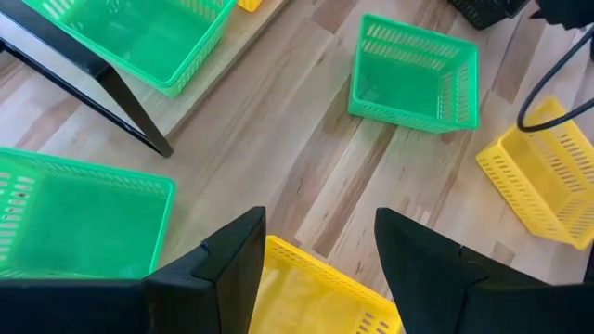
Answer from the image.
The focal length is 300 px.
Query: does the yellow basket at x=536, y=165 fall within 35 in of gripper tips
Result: Yes.
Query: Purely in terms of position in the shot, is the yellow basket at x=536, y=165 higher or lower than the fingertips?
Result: The yellow basket at x=536, y=165 is higher in the shot.
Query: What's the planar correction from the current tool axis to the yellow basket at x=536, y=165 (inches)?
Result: It's 12.5 in right and 3.1 in down.
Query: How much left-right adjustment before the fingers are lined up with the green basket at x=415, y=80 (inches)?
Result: Should be 5.7 in right.
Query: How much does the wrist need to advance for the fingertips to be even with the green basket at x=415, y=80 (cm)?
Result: Looks like 32.1 cm.
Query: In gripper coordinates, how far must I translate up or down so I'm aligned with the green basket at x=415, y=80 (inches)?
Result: Shift 1.2 in up.
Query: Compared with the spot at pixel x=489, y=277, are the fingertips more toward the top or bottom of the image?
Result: The fingertips are nearer the top of the image than the spot at pixel x=489, y=277.
